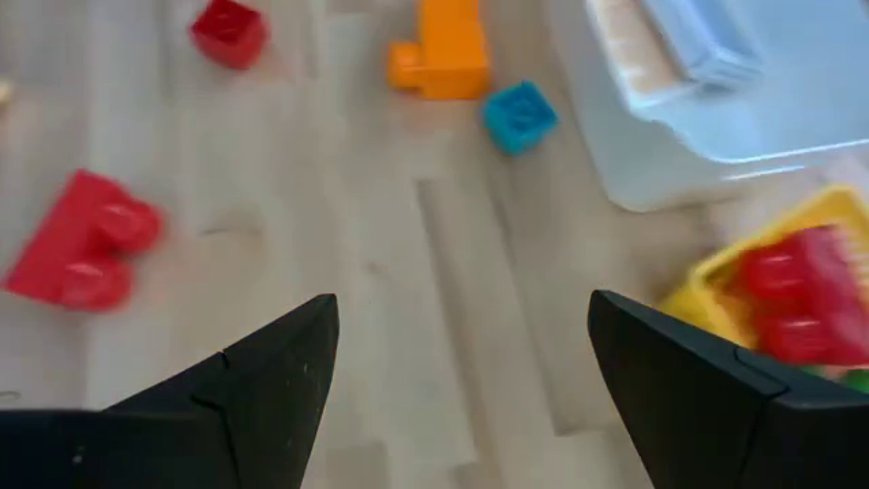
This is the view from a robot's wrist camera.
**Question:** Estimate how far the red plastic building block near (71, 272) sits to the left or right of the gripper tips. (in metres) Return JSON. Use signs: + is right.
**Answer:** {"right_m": -0.175}

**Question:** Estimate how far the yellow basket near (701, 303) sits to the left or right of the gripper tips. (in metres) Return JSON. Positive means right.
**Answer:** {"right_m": 0.115}

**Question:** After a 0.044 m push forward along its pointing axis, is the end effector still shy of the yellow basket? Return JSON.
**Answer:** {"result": true}

